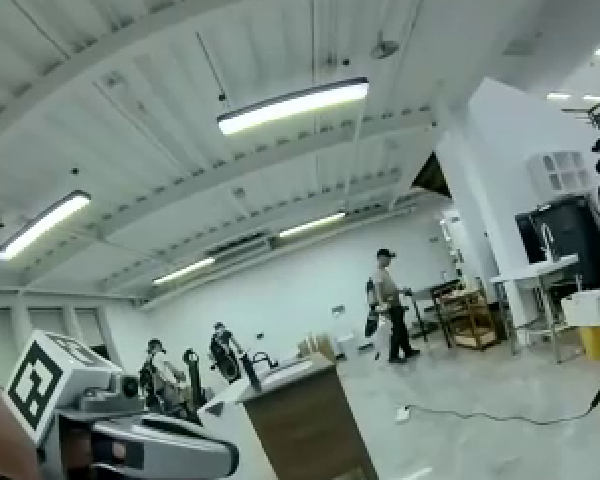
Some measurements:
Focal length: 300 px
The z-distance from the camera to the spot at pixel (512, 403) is 55 inches.
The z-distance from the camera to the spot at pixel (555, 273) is 74 inches.
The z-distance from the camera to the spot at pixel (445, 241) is 192 inches.
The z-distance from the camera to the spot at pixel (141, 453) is 7 inches.
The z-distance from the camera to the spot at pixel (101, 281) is 198 inches.
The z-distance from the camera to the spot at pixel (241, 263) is 200 inches.
